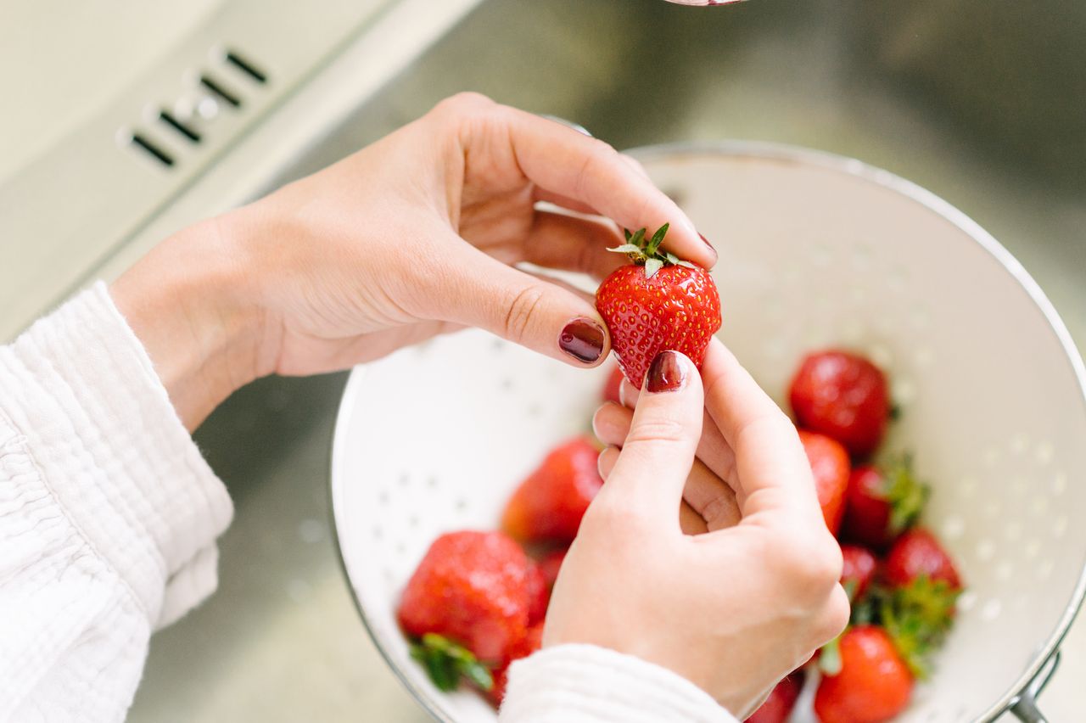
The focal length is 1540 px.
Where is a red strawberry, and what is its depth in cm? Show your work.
Pixel: (657, 306)
Edges: (640, 387), (652, 234)
Size in pixels = √((652 - 640)² + (387 - 234)²) = 153 px
Physical size ≈ 4.5 cm
Depth = focal length × physical size / size in pixels = 1540 × 4.5 / 153 = 45.3 cm
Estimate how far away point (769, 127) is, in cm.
67.1
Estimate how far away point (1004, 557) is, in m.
0.537
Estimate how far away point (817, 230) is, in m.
0.577
